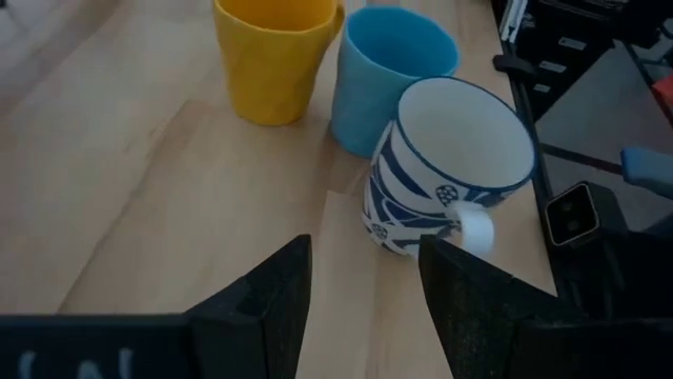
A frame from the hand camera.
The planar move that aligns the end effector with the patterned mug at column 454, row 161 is 60 mm right and 3 mm up.
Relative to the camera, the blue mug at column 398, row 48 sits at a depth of 287 mm.
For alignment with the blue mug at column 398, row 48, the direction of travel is right.
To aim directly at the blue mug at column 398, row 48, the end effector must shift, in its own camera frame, up.
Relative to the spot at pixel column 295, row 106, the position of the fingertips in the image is lower.
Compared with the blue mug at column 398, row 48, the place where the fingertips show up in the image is lower.
